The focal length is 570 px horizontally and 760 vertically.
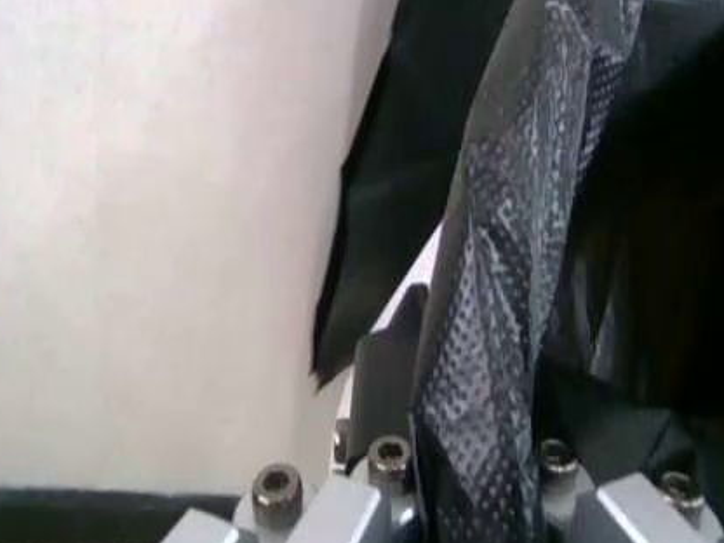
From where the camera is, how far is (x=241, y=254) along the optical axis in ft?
1.199

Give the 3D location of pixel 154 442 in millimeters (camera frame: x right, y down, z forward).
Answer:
(-159, 99, 430)

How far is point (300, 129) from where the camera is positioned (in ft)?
1.092

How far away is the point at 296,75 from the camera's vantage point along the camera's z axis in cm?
31.8

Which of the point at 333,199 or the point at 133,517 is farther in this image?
the point at 133,517

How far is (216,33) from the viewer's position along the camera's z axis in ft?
0.992

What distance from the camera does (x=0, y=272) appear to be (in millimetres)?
346

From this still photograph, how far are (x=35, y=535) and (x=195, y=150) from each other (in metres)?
0.295

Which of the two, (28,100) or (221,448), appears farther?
(221,448)

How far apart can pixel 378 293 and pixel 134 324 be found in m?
0.166

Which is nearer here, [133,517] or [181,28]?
[181,28]

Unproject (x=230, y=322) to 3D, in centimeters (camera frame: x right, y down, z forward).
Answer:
(-9.0, 2.7, 38.9)

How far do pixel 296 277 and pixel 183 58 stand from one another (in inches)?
4.97

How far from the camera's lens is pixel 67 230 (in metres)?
0.341

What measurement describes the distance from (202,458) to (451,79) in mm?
299

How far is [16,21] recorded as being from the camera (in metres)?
0.287

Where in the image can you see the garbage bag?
(507,422)

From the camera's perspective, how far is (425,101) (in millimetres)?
280
